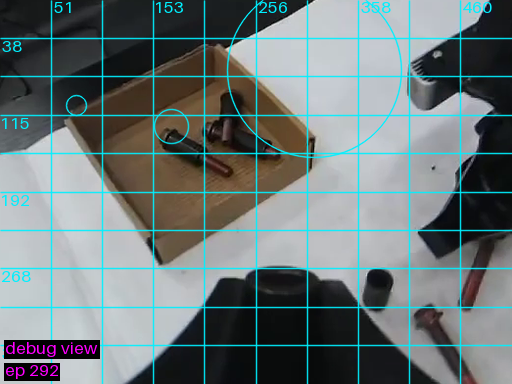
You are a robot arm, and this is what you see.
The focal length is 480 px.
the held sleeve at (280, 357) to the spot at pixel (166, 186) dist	32.5 centimeters.
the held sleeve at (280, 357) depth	10.2 centimeters.
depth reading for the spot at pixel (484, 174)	28.7 centimeters.
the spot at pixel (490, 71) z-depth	24.9 centimeters.
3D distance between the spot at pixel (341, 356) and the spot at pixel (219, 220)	29.3 centimeters.
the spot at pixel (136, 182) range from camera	41.9 centimeters.
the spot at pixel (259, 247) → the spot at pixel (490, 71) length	20.3 centimeters.
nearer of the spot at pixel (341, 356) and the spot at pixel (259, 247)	The spot at pixel (341, 356).
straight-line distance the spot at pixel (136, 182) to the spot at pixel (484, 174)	27.4 centimeters.
